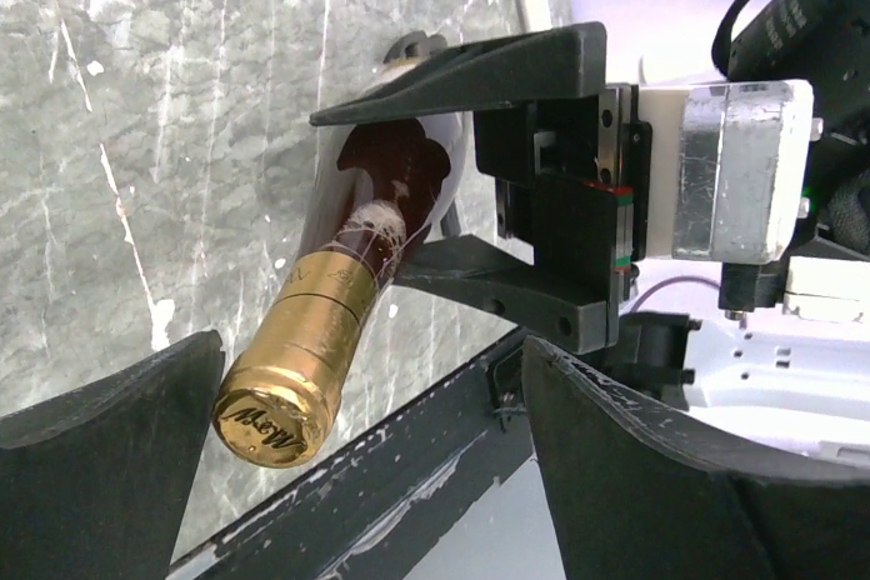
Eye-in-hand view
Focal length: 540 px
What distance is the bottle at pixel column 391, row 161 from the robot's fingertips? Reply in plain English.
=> It's 10.3cm.
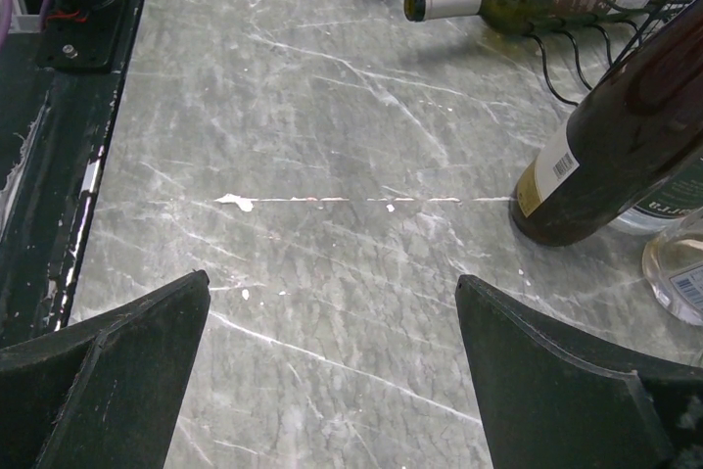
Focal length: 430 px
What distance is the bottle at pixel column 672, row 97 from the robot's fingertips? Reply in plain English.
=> It's 20.6cm.
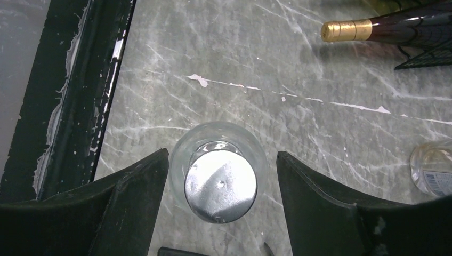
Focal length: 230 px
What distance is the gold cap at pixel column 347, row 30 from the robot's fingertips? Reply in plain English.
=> It's 29.0cm.
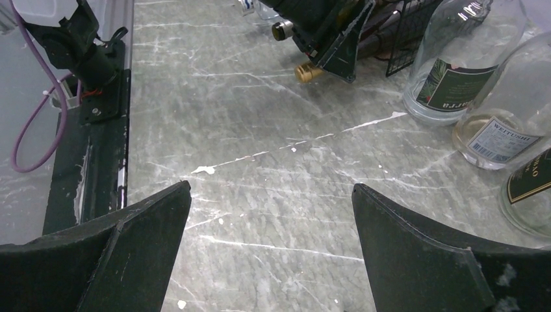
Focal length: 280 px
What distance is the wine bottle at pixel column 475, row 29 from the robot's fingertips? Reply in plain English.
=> It's 29.9cm.
